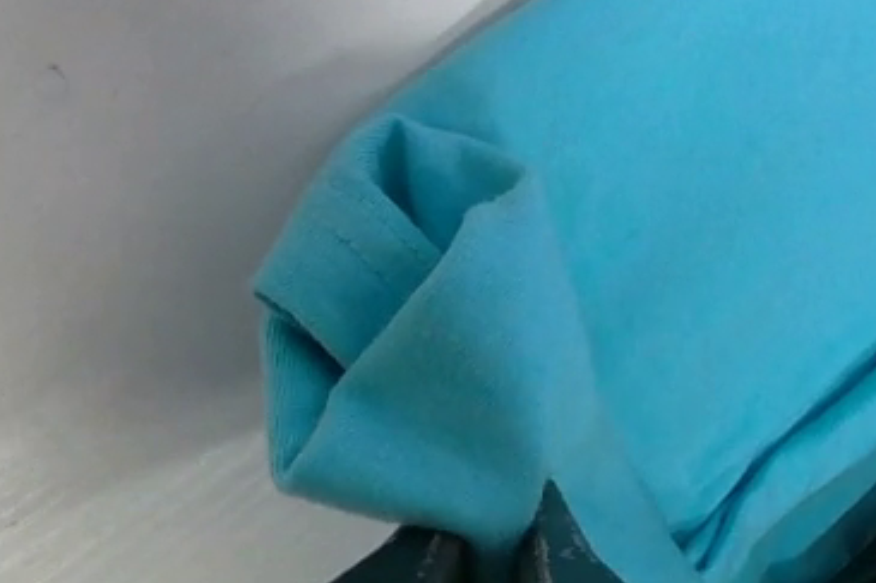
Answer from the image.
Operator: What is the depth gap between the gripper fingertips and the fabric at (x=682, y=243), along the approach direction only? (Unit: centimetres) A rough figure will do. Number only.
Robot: 6
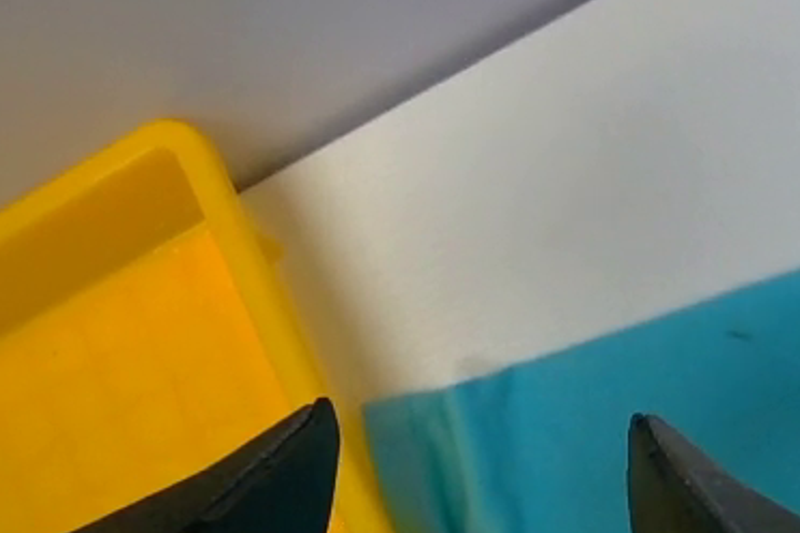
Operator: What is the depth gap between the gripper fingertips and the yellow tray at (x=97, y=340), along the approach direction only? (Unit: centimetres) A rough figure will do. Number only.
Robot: 14
